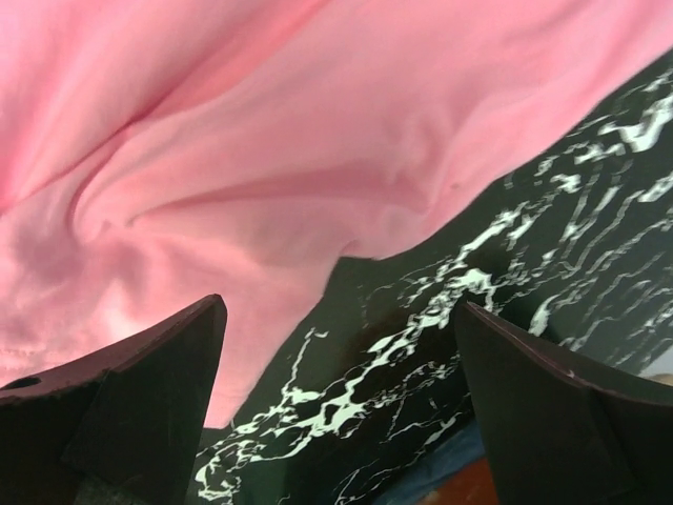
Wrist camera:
I need the distance between the fingertips and the pink cloth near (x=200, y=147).
[A] 5 inches
[B] 3 inches
Answer: B
